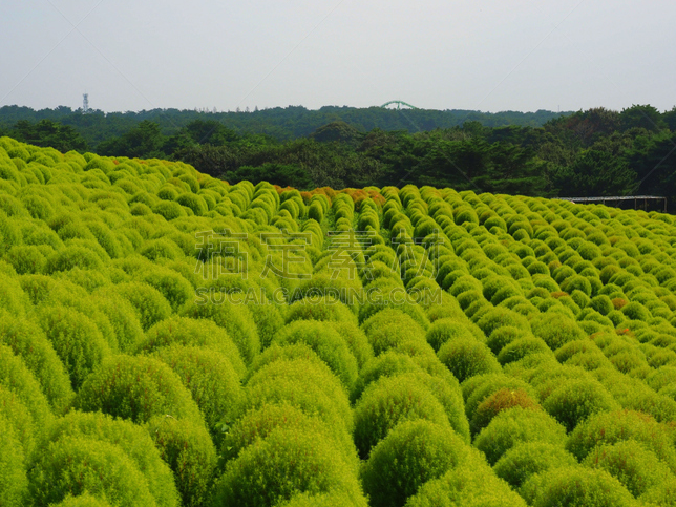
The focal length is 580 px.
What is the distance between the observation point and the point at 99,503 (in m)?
5.23

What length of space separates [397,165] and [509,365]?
50.4 meters

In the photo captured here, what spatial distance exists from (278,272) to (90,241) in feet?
18.4

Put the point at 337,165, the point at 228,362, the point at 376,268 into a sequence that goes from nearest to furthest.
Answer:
the point at 228,362 → the point at 376,268 → the point at 337,165

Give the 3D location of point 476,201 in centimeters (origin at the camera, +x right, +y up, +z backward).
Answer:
(949, 360, -4032)

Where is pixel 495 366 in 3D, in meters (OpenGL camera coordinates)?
(3.71, -2.67, -13.68)

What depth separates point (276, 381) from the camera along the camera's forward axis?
8.63 m

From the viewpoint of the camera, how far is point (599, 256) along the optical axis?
99.2ft

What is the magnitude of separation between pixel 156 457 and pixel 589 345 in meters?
12.2

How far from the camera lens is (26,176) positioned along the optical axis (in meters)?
24.6

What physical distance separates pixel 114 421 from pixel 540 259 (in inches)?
1025

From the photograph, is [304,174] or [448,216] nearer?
[448,216]

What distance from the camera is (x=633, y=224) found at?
125ft

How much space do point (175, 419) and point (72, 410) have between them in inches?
51.8

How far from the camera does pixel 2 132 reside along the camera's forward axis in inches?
2576

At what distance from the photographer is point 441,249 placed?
28.1 metres

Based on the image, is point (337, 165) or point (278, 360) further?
point (337, 165)

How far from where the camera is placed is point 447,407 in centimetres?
1020

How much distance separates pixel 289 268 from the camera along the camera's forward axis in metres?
18.8

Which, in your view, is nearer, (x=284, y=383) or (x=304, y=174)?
(x=284, y=383)

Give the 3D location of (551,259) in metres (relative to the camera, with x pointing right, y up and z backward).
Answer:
(10.81, -0.33, -29.71)

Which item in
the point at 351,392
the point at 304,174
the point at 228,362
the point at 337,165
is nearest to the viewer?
the point at 228,362

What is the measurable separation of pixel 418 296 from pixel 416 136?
199ft
